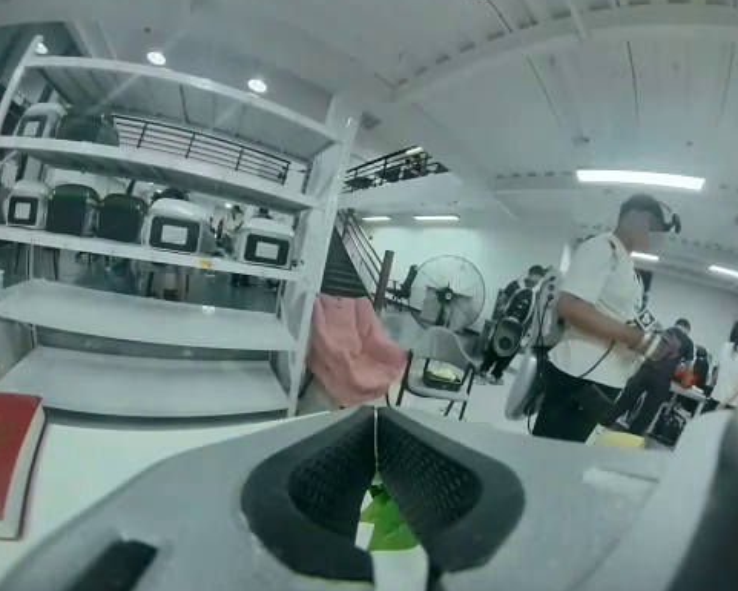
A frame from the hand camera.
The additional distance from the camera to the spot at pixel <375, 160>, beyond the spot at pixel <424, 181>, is 169 centimetres.
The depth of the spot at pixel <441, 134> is 231 centimetres.
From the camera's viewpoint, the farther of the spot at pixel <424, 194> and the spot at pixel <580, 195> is the spot at pixel <424, 194>.
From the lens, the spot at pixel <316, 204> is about 126 centimetres away.
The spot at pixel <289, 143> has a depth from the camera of 138 centimetres.
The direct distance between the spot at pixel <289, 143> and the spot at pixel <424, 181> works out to 328 centimetres.
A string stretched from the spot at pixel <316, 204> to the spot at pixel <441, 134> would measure 207 centimetres.
